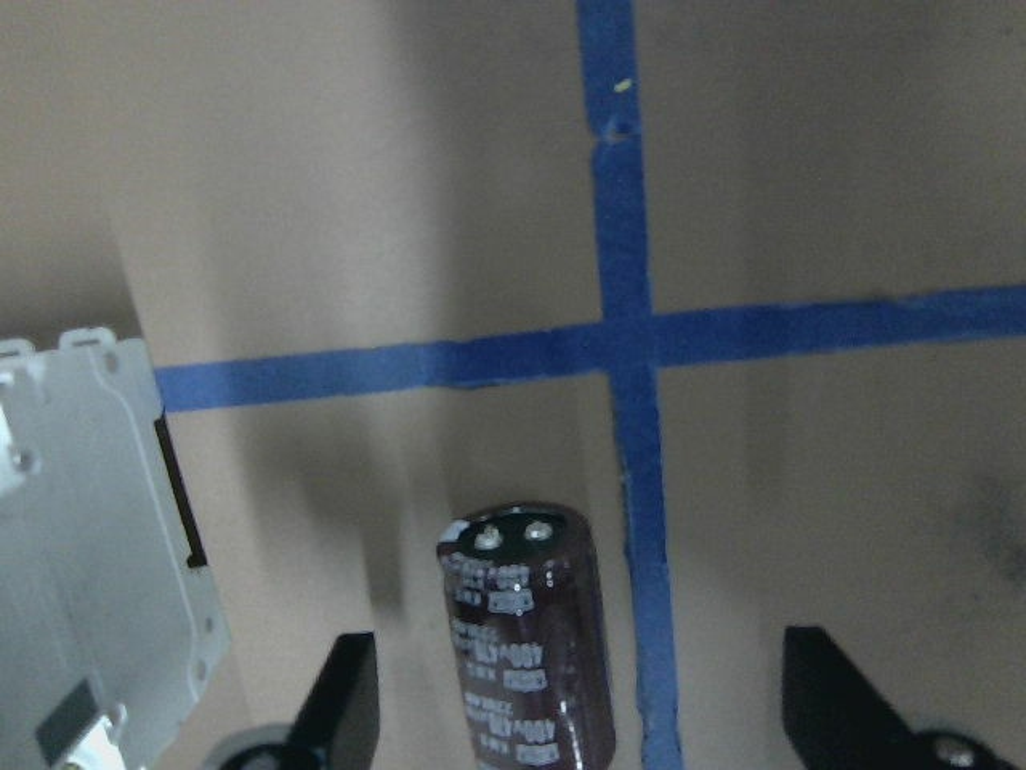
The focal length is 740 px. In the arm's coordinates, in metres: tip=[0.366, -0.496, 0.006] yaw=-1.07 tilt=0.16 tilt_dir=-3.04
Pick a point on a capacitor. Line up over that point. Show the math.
Capacitor: pixel (528, 644)
Going straight down, the gripper lands at: (574, 654)
Gap right in the image: about -0.009 m
Gap up in the image: about 0.015 m
Image right, in the arm's axes = (cos(yaw), sin(yaw)) = (cos(-1.07), sin(-1.07)) = (0.480, -0.877)
Image up, in the arm's axes = (-sin(yaw), cos(yaw)) = (0.877, 0.480)
Move = gap right * image right + gap up * image up = -0.009 * (0.480, -0.877) + 0.015 * (0.877, 0.480) = (0.009, 0.015) m
Target = tip + move = (0.366, -0.496) + (0.009, 0.015) = (0.375, -0.481) m
Length of the move = sqrt(0.009^2 + 0.015^2) = 0.017 m
Already lined up (within 0.02 m)? 0.017 < 0.02, so yes
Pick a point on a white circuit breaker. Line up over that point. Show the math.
White circuit breaker: pixel (88, 547)
Going straight down, the gripper lands at: (574, 654)
Gap right in the image: about -0.086 m
Gap up in the image: about 0.037 m
Image right, in the arm's axes = (cos(yaw), sin(yaw)) = (cos(-1.07), sin(-1.07)) = (0.480, -0.877)
Image up, in the arm's axes = (-sin(yaw), cos(yaw)) = (0.877, 0.480)
Move = gap right * image right + gap up * image up = -0.086 * (0.480, -0.877) + 0.037 * (0.877, 0.480) = (-0.009, 0.093) m
Target = tip + move = (0.366, -0.496) + (-0.009, 0.093) = (0.357, -0.403) m
Length of the move = sqrt((-0.009)^2 + 0.093^2) = 0.093 m
Already lined up (within 0.02 m)? 0.093 >= 0.02, so no
